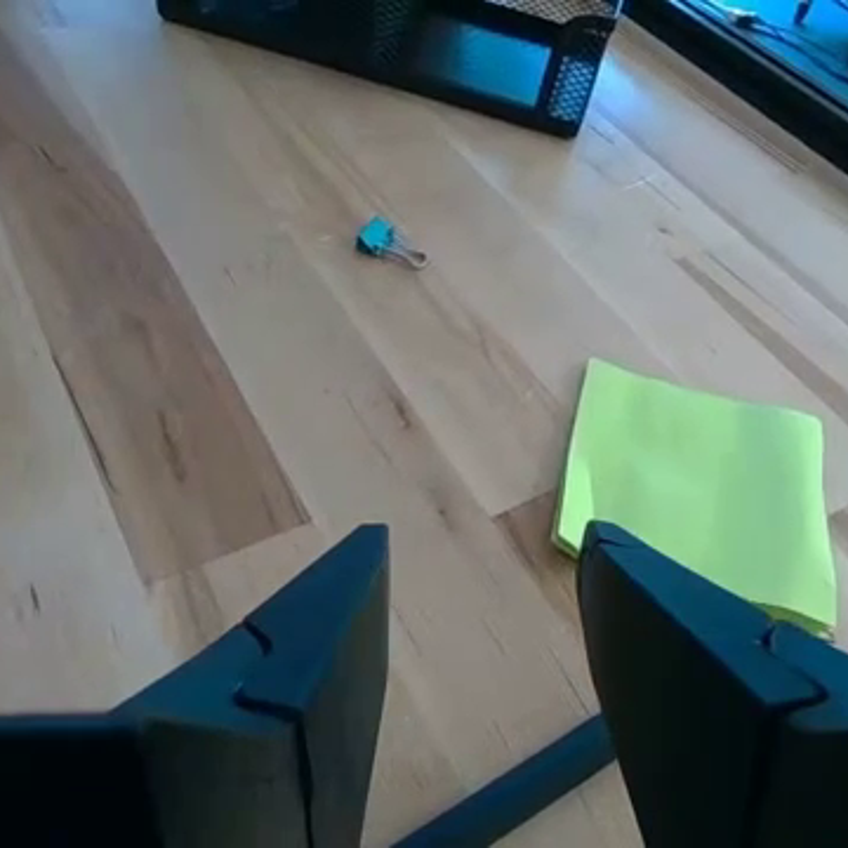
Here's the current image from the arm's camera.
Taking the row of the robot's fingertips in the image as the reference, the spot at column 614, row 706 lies below it.
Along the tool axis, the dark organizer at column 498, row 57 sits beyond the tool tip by 32.1 cm.
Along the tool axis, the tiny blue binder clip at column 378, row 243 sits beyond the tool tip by 17.8 cm.
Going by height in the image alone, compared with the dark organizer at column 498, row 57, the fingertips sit lower.
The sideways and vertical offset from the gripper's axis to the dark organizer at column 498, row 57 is 2.5 cm to the right and 9.3 cm up.
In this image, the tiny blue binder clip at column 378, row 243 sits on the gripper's left.
